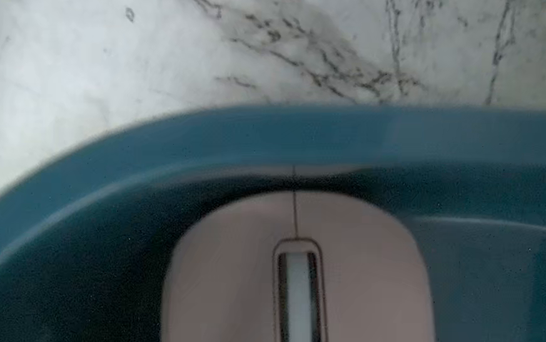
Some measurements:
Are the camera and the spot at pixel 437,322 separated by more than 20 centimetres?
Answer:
No.
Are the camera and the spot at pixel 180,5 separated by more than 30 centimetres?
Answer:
No.
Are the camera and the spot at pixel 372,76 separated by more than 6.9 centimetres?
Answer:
Yes.
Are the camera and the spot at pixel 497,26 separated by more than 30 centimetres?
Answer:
No.
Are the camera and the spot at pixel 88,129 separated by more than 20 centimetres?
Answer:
No.
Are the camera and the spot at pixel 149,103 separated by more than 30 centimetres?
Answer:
No.
